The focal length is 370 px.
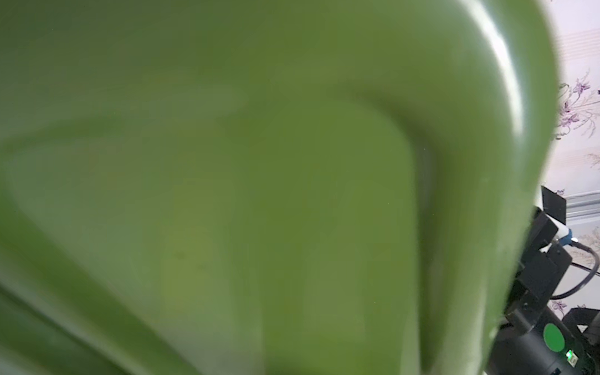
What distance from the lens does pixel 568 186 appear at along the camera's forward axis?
650 millimetres

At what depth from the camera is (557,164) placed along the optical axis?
0.61 m

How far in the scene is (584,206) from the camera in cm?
66.4

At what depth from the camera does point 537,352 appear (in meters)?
0.18

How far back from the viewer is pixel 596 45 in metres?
0.47
